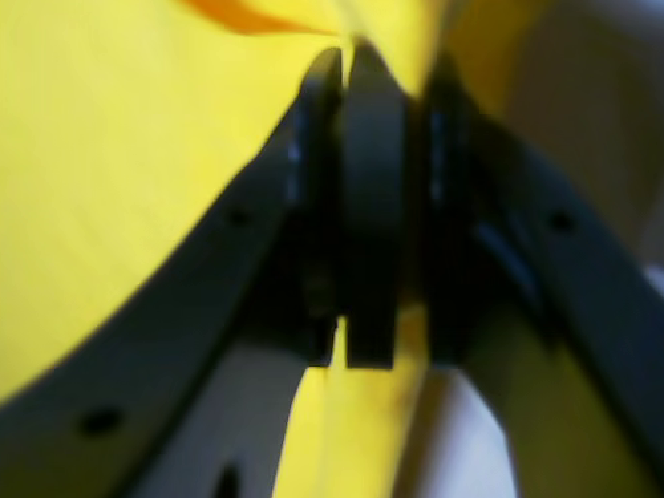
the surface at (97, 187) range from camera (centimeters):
34.2
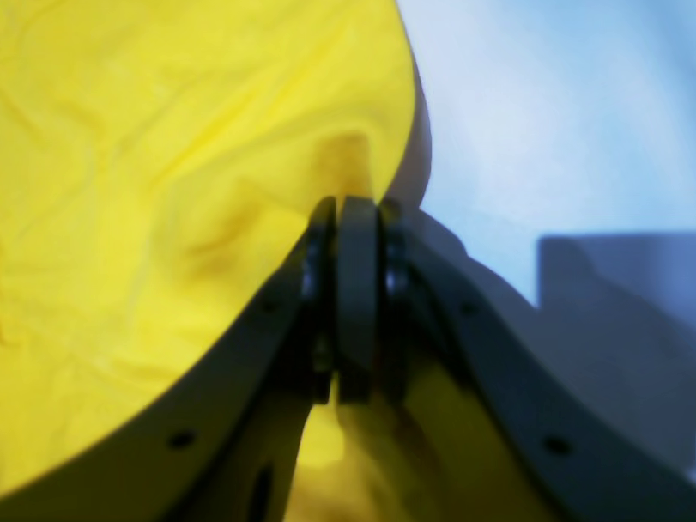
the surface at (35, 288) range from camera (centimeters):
17.6
